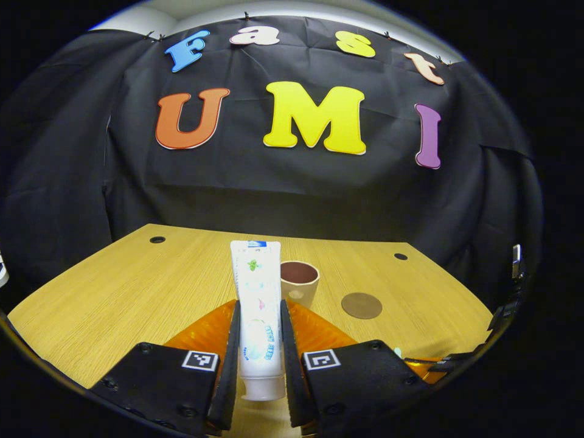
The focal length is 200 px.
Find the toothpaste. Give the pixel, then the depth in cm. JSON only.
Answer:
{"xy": [257, 292], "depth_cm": 12.9}

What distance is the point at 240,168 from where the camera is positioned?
0.60 meters

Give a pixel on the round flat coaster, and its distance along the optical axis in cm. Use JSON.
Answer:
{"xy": [361, 305], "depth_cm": 32.0}

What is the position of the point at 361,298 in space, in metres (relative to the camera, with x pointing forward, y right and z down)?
(0.341, 0.144, 0.175)

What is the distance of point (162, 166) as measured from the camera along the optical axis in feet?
1.86

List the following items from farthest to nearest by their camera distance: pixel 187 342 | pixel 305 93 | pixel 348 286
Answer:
pixel 305 93, pixel 348 286, pixel 187 342

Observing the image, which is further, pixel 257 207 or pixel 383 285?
pixel 257 207

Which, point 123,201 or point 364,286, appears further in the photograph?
point 123,201

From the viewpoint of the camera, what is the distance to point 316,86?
53.0 cm

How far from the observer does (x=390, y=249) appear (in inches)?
23.37

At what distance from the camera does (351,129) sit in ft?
1.89

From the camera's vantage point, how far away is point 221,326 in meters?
0.10

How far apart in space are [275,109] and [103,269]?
71.7 cm

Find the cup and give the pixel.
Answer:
(298, 281)

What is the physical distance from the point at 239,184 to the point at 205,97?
408 mm

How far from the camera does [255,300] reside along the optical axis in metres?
0.13

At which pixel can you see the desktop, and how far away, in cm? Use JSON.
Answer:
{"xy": [142, 286], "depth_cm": 26.8}

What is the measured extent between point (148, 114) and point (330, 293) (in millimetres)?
894

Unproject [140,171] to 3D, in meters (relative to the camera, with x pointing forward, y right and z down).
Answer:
(0.549, -0.558, -0.214)

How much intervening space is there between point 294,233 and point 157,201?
533mm

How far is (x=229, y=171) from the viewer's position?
1.961 ft
